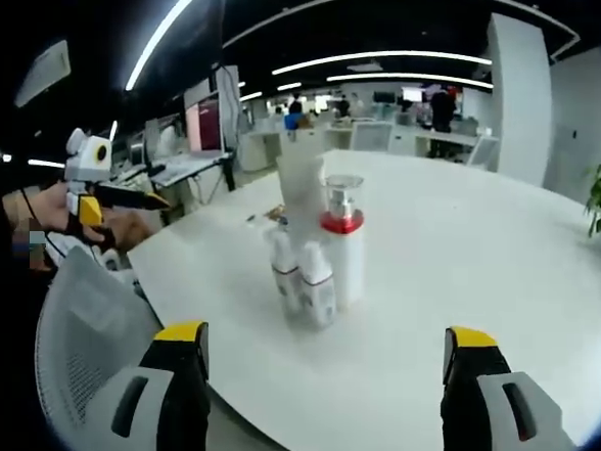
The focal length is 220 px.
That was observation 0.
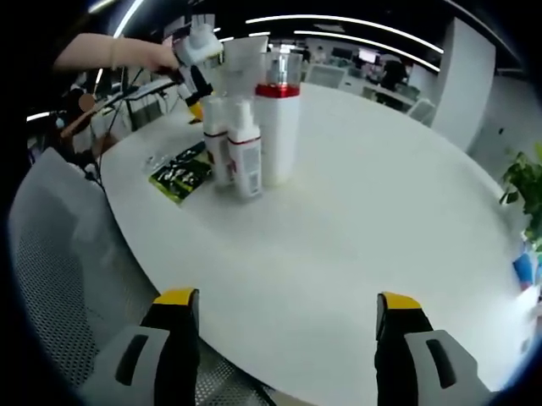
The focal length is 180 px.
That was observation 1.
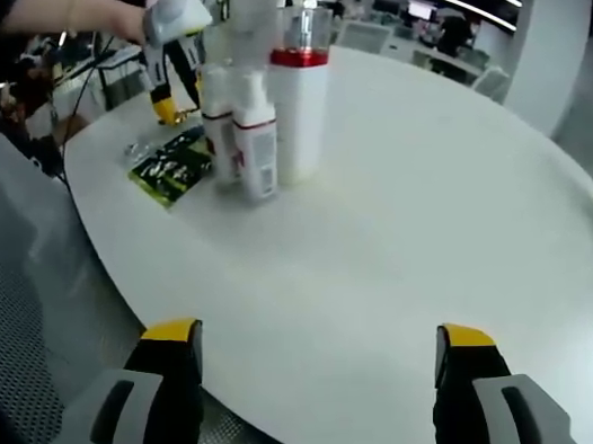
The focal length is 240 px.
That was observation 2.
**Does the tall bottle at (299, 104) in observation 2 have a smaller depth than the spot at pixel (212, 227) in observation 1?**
Yes.

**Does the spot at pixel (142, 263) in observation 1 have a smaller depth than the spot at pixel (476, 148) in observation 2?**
Yes.

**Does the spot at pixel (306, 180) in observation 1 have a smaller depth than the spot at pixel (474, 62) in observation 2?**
Yes.

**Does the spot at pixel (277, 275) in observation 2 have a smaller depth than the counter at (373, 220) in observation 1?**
Yes.

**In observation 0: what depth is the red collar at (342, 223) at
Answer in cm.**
About 21 centimeters.

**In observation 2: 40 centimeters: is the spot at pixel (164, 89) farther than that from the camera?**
No.

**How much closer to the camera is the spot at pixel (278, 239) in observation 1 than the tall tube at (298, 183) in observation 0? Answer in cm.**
4 centimeters.

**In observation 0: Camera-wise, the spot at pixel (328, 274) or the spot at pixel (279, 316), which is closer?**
The spot at pixel (328, 274).

